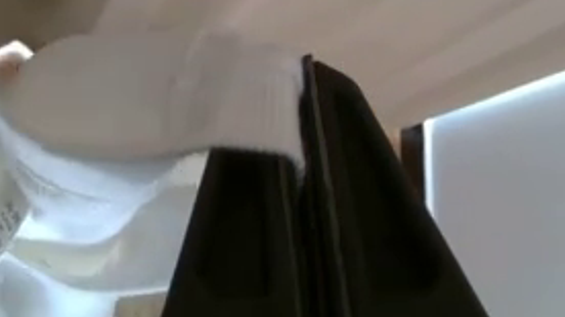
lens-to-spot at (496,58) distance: 114 cm
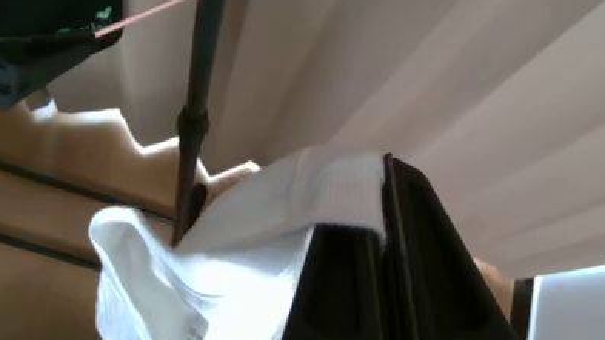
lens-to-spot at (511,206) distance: 110 cm
